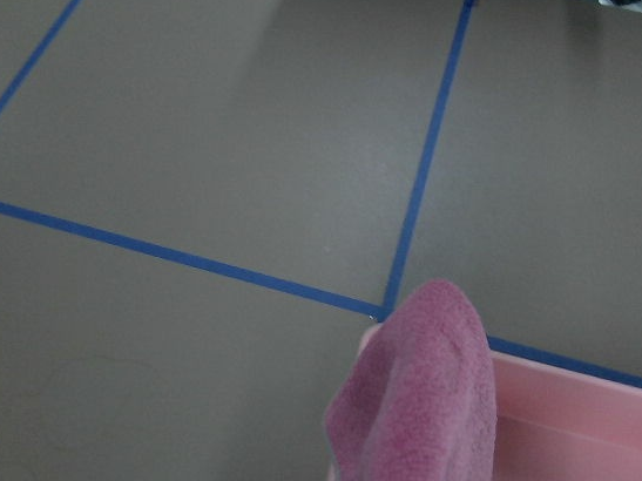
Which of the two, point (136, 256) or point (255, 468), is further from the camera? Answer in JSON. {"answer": "point (136, 256)"}
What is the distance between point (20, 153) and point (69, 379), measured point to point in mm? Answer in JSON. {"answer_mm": 223}
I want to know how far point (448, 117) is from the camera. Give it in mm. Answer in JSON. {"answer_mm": 507}
